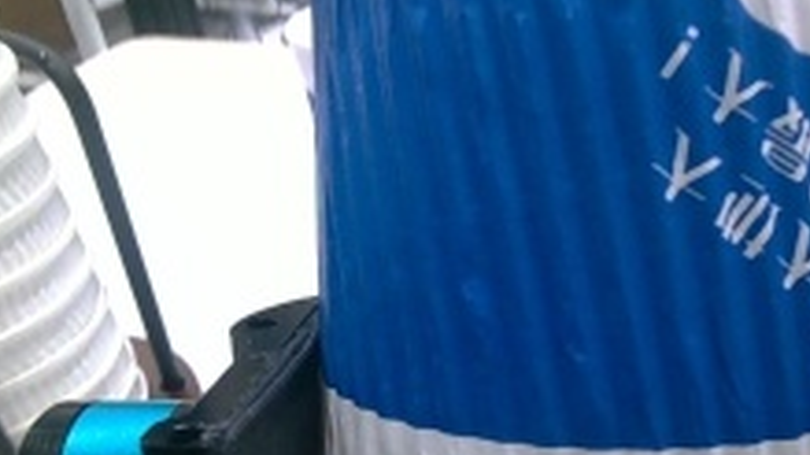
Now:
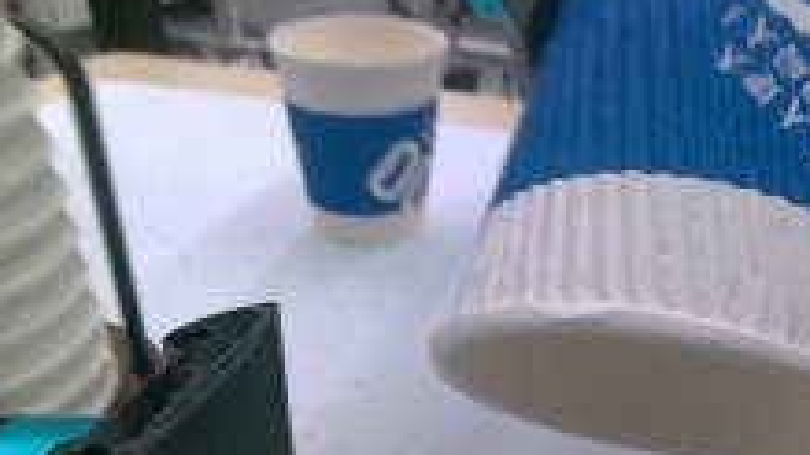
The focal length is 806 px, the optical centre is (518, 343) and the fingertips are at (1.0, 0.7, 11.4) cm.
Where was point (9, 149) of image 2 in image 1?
[12, 180]
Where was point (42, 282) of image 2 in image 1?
[59, 314]
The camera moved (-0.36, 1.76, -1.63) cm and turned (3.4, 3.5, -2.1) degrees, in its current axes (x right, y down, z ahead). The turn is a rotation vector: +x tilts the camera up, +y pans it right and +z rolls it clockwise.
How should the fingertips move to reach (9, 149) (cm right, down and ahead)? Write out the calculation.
Match in image 1: (12, 180)
Lens distortion: small
With the camera's turn undone = (12, 180) rotated by (-3.4, -3.5, 2.1) degrees = (-48, 204)
Parallax in x = -48 − 9 = -57 px
Pixels from centre = -48 − 518 = -566 px
Depth = (focal length × move right − pixels from centre × move ahead) / parallax = (806 × (-0.36) − (-566) × (-1.63)) / (-57) = (-290.16 − 922.58) / (-57) = -1212.74 / (-57) = 21.3 cm
Right of the camera ≈ -13.7 cm
Down from the camera ≈ -5.1 cm
Offset = (right, down, depth) − fingertips = (-13.7, -5.1, 21.3) − (1.0, 0.7, 11.4) = (-14.7, -5.8, 9.9) cm
If I closed now, would that point be between the fingertips? no
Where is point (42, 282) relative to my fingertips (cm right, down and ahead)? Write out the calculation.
Match in image 1: (59, 314)
Lens distortion: small
With the camera's turn undone = (59, 314) rotated by (-3.4, -3.5, 2.1) degrees = (-8, 343)
Parallax in y = 343 − 282 = 61 px
Pixels from centre = 343 − 343 = 0 px
Depth = (focal length × move down − pixels from centre × move ahead) / parallax = (806 × 1.76 − 0 × (-1.63)) / 61 = (1418.56 − 0) / 61 = 1418.56 / 61 = 23.3 cm
Right of the camera = (x − centre x) × depth / focal length = (42 − 518) × 23.3 / 806 = -13.8 cm
Down from the camera = (y − centre y) × depth / focal length = (282 − 343) × 23.3 / 806 = -1.8 cm
Offset = (right, down, depth) − fingertips = (-13.8, -1.8, 23.3) − (1.0, 0.7, 11.4) = (-14.8, -2.5, 11.9) cm
If I closed now, would that point be between the fingertips? no
